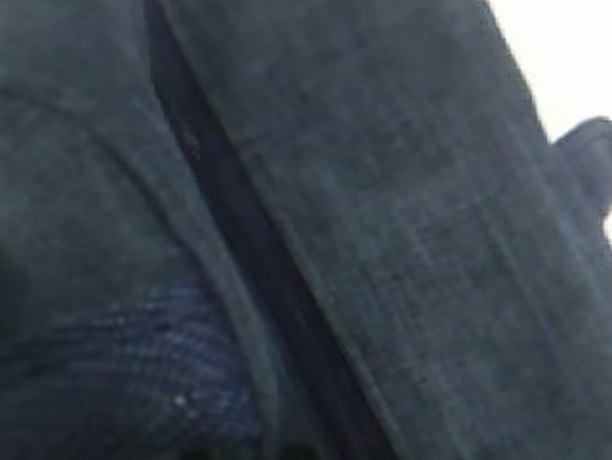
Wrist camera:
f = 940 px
(1) Depth reading at the lunch bag at (384,186), in inches? Just the number.
Solution: 4.9
(2) Let me know the depth of point (428,266). (Unit: inches) Just the number.
Solution: 5.0
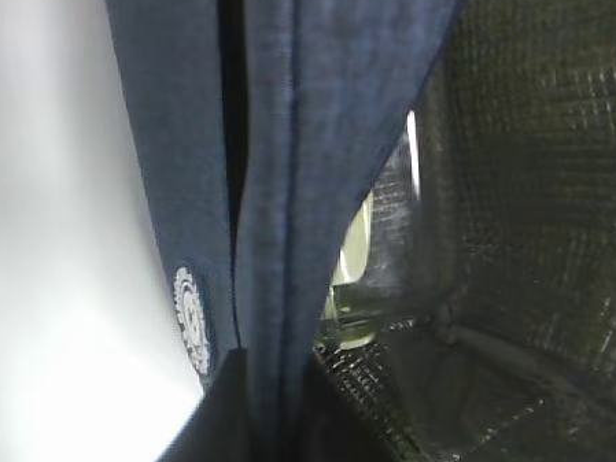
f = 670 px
(3) Depth reading at point (91,232), in inches? Just the number.
Solution: 9.4
(4) Let me know the depth of point (162,425). (Unit: inches) Just the number.
Solution: 10.4
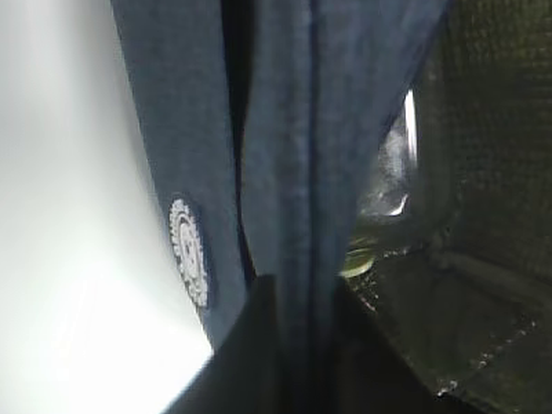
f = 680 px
(5) Depth reading at point (48,382), in inches? Just the number.
Solution: 9.9
(6) Let me know the depth of point (119,264). (Unit: inches) Just the number.
Solution: 10.2
